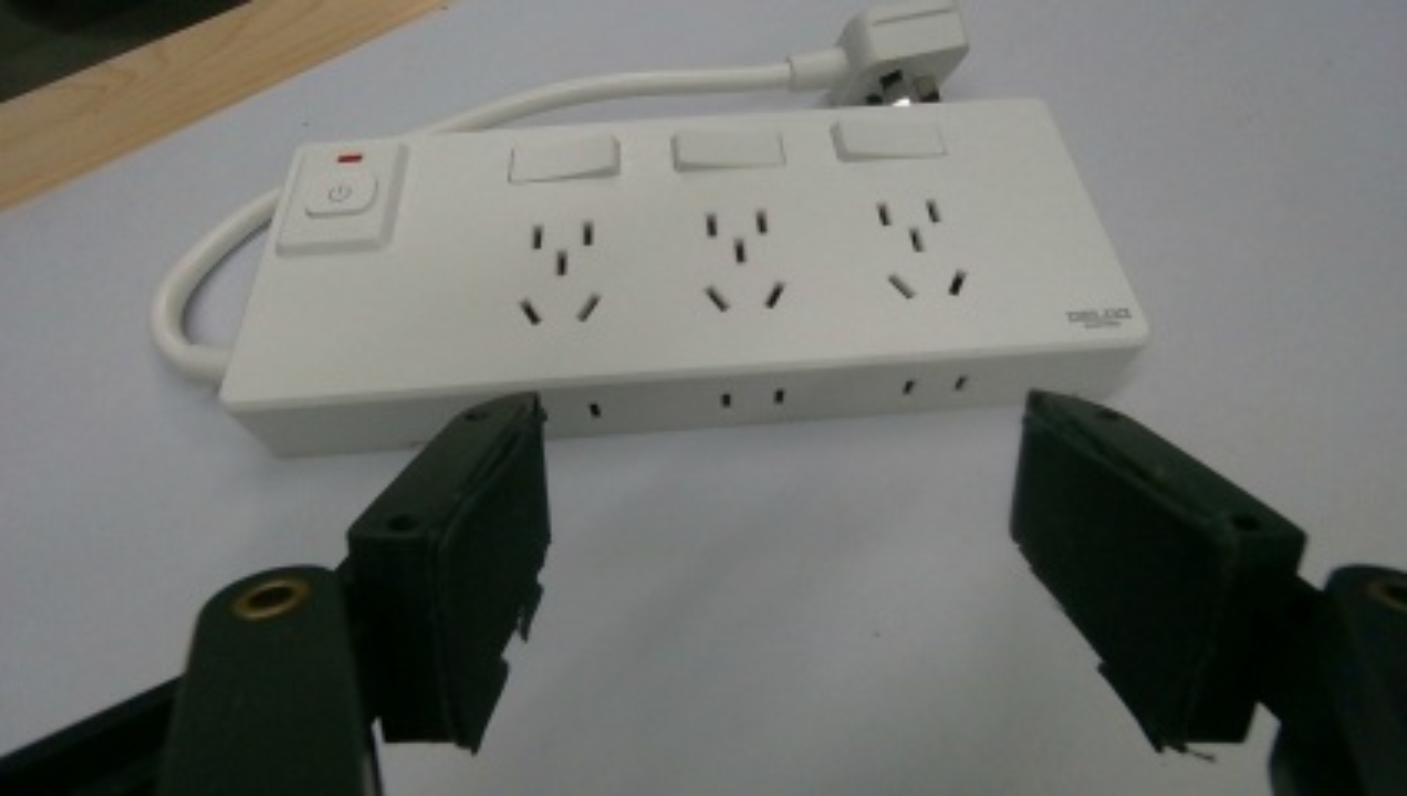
### The power strip — how long is it, in mm? No need to be exact. Use a full sentence.
Tip to tip, the power strip measures about 210 mm.

